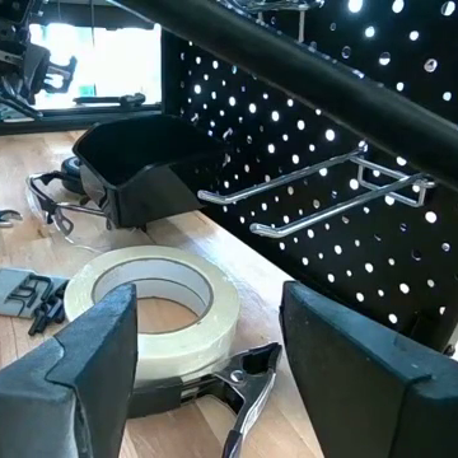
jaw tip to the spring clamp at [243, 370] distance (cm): 16.6
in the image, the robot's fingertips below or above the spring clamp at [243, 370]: above
